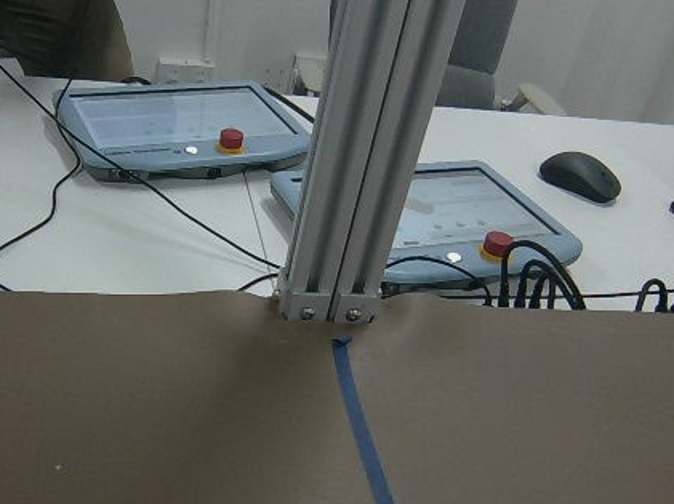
**Question:** If this photo were printed as a transparency, would the mouse appear on the right or left when viewed face-down?
**Answer:** left

**Question:** Should a person facing the camera turn left to look at the mouse?
**Answer:** yes

